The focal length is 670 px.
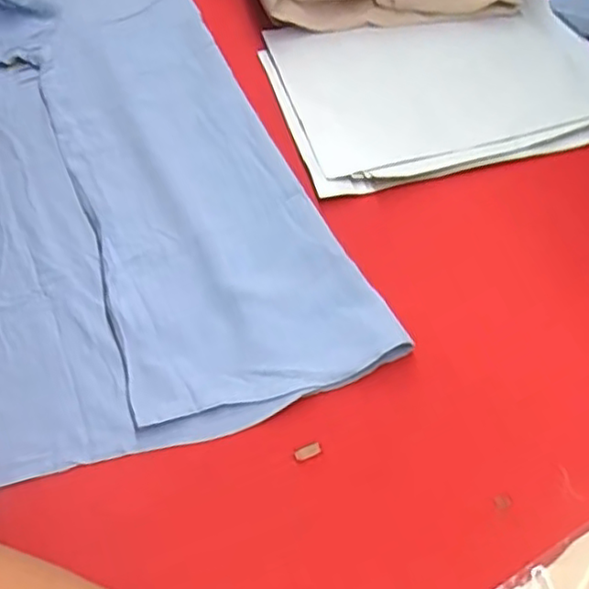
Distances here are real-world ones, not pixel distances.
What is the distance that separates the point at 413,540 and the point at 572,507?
98 mm

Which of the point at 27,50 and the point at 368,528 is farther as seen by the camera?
the point at 27,50

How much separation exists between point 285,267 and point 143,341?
121 mm

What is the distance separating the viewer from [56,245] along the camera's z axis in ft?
1.728

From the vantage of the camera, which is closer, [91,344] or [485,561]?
[485,561]

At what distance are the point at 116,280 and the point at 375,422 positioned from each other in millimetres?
218

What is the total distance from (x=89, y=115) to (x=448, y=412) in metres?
0.415

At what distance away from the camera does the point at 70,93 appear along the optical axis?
0.630 meters

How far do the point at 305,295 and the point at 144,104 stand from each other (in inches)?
10.03

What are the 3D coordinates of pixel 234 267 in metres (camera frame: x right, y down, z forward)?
(-0.046, -0.020, 0.511)

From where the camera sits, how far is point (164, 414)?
0.439 m

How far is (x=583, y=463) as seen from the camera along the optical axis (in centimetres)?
43.0

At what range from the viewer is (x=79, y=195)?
55.3 cm

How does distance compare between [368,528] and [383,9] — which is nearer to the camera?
[368,528]

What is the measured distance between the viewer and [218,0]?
2.727ft

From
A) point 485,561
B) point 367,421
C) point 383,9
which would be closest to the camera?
point 485,561

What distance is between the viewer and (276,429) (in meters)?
0.443

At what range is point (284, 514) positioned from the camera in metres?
0.415

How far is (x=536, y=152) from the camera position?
58.4 cm

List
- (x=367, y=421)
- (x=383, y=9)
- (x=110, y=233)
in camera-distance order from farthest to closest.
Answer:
(x=383, y=9) → (x=110, y=233) → (x=367, y=421)

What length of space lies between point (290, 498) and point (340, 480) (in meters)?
0.034

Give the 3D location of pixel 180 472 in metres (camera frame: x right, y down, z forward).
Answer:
(-0.073, 0.115, 0.425)

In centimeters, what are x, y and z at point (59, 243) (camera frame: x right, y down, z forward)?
(-18.8, -4.1, 52.8)
